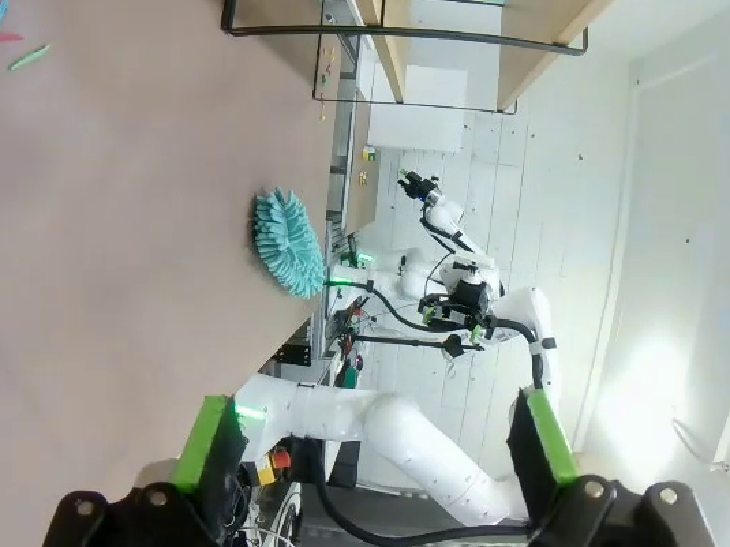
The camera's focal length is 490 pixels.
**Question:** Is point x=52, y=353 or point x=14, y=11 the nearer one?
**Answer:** point x=14, y=11

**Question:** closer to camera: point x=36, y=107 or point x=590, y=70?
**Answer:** point x=36, y=107

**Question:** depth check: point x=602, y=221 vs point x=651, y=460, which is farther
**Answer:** point x=602, y=221

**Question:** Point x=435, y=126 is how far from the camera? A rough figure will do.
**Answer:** 2.5 m

